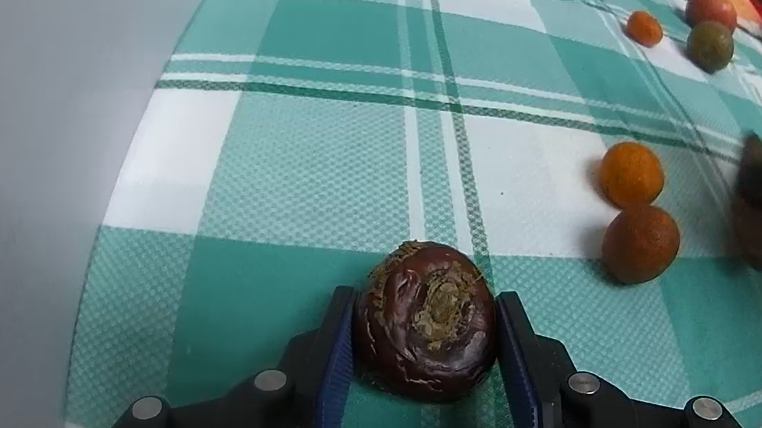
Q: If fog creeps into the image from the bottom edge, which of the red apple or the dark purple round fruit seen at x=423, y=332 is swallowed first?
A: The dark purple round fruit
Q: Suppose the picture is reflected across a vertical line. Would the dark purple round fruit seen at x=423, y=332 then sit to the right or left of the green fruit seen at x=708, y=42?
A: Right
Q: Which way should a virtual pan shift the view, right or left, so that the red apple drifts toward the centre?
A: Right
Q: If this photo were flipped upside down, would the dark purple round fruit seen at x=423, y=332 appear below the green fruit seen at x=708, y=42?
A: No
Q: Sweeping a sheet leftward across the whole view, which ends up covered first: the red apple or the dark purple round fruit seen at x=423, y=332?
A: The red apple
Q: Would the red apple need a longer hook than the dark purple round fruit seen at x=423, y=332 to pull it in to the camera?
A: Yes
